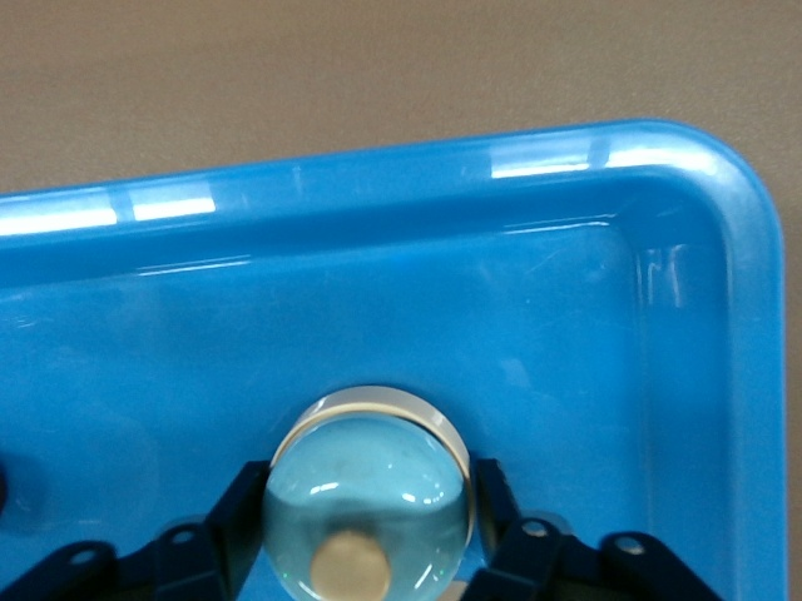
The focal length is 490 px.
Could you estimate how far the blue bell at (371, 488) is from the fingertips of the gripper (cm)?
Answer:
4.6 centimetres from the fingertips.
